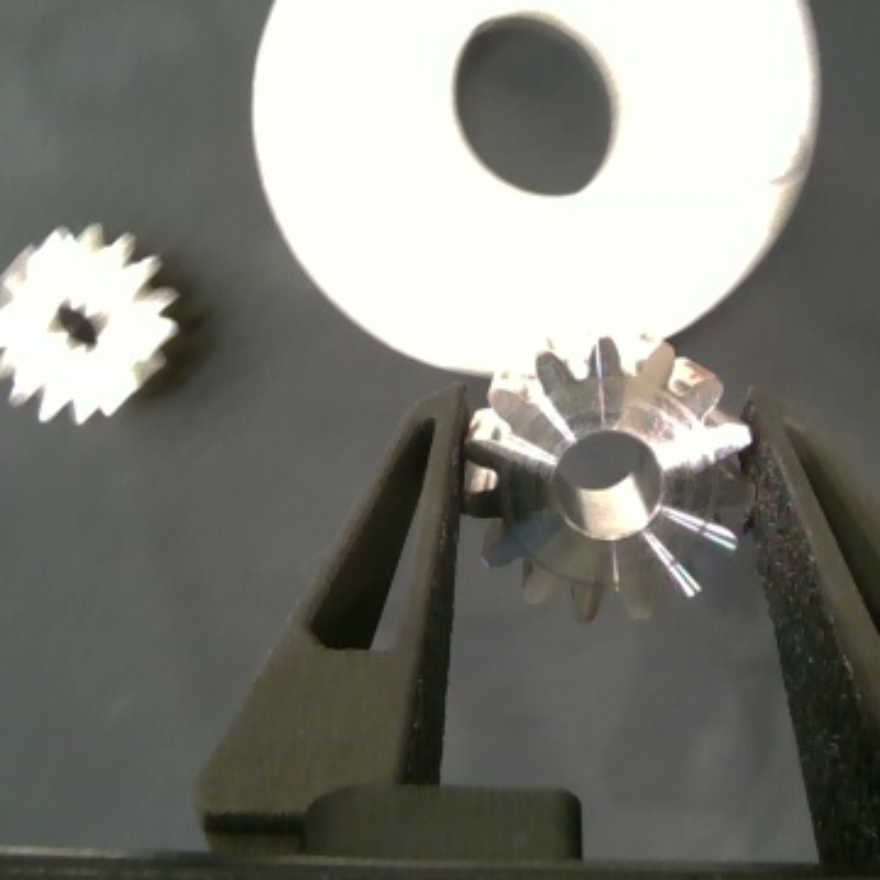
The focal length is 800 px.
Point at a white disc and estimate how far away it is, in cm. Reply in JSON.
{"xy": [473, 267], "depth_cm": 20.7}
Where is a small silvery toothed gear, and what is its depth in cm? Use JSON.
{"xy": [81, 328], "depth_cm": 19.3}
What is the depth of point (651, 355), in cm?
11.0
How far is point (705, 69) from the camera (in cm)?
20.4
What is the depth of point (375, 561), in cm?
9.2
